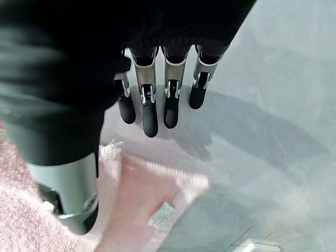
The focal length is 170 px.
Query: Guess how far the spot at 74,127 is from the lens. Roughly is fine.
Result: 6 centimetres
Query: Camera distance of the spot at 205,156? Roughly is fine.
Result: 23 centimetres
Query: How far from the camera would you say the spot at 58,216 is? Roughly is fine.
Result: 8 centimetres
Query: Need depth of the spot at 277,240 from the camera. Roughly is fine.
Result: 36 centimetres
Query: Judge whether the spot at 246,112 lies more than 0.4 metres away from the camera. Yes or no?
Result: no
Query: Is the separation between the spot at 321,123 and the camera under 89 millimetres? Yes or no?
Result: no
